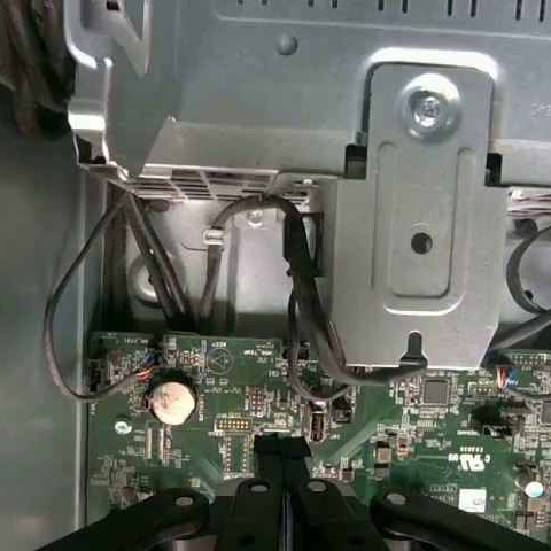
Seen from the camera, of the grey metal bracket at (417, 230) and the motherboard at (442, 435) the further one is the motherboard.
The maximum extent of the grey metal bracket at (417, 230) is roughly 8.1 cm.
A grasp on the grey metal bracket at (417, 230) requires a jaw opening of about 5.1 cm.
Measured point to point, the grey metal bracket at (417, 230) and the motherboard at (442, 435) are 13.4 cm apart.
